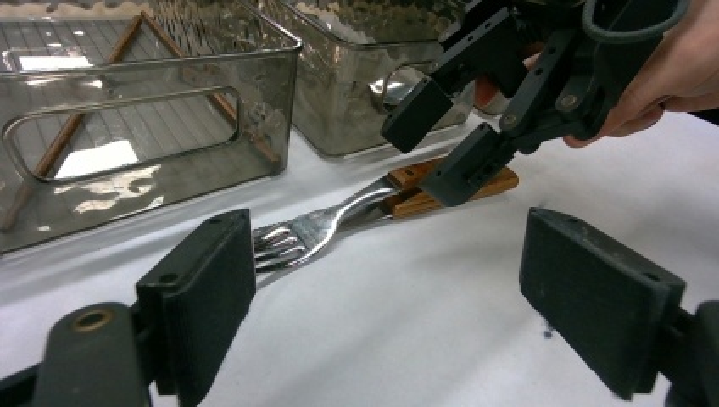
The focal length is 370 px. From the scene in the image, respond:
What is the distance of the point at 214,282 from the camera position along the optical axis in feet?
0.246

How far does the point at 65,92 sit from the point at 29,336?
3.45 inches

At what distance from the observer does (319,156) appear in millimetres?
244

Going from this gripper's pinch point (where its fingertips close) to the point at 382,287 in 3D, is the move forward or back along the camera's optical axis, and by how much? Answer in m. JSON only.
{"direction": "forward", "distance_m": 0.064}

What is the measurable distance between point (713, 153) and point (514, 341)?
0.392 m

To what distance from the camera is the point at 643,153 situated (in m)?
0.353

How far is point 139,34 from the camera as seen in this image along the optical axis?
1.041 ft

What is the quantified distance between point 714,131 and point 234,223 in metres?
0.583

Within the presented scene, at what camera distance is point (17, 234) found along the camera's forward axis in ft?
0.482

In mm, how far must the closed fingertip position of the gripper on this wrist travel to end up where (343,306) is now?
67

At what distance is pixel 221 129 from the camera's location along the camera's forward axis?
240 millimetres

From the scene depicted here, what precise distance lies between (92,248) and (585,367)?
22.9 centimetres

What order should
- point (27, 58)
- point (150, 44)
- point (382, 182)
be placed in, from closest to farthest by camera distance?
1. point (382, 182)
2. point (27, 58)
3. point (150, 44)

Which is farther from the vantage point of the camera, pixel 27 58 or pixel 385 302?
pixel 27 58

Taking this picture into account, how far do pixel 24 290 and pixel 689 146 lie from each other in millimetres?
548

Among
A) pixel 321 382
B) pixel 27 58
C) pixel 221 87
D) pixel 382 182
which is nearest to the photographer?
pixel 321 382

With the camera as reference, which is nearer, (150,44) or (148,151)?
(148,151)

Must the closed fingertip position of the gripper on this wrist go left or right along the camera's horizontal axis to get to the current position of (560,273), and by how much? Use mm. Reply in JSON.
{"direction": "right", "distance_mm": 33}

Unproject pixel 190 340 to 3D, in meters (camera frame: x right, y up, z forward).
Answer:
(-0.030, -0.024, 0.066)

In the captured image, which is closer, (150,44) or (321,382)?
(321,382)

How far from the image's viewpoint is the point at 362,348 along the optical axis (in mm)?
153

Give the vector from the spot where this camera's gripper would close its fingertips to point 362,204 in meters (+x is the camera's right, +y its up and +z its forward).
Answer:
(-0.008, 0.007, 0.087)

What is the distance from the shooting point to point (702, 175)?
1.127 feet

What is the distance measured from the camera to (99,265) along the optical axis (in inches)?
6.15

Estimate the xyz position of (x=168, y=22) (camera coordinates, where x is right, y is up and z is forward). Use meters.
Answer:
(-0.164, 0.156, 0.314)

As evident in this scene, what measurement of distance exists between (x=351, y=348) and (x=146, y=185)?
118 millimetres

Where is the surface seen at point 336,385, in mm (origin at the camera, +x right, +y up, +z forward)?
(-9, -69, 140)
